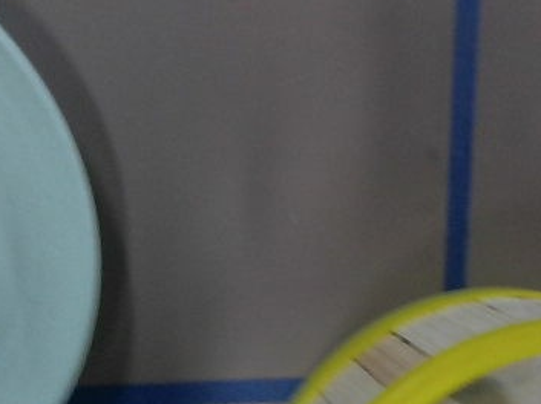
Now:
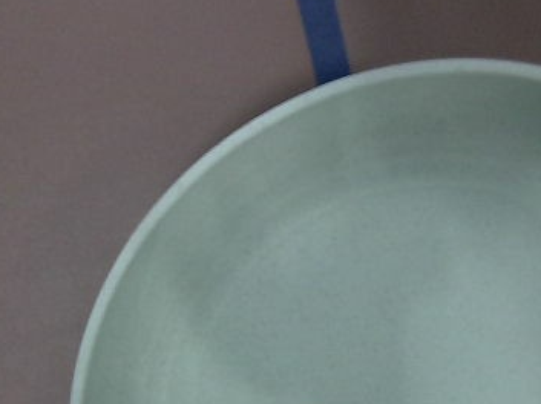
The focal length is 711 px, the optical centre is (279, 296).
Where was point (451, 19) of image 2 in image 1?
out of view
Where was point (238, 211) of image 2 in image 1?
out of view
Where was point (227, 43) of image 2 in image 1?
out of view
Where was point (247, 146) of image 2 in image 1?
out of view
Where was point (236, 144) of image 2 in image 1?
out of view
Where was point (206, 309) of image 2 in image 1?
out of view
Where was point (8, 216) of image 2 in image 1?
out of view
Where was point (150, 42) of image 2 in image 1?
out of view
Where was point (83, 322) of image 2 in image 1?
out of view
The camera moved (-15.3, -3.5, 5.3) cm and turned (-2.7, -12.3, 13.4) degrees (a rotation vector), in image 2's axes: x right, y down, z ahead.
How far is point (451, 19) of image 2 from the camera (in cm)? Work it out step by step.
Same point in image 1: out of view, so can't triangulate
Depth by eye ~ 19.4 cm
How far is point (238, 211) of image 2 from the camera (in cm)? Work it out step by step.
Same point in image 1: out of view, so can't triangulate
Depth by eye ~ 19.3 cm
